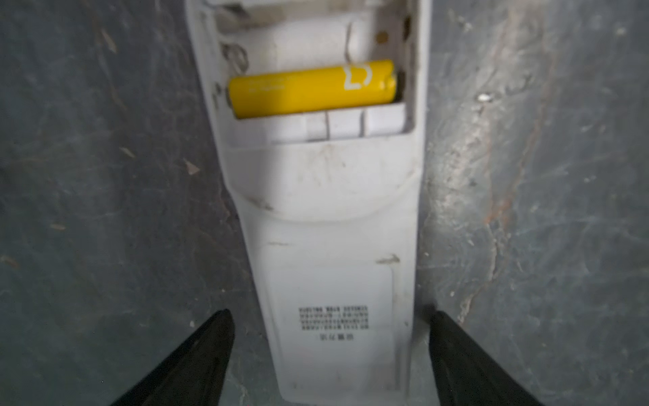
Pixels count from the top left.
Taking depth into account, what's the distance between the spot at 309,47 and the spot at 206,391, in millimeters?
112mm

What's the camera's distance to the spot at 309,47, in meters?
0.067m

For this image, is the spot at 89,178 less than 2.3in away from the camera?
No

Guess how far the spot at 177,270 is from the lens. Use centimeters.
10.2cm

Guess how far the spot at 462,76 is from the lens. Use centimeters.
6.6cm

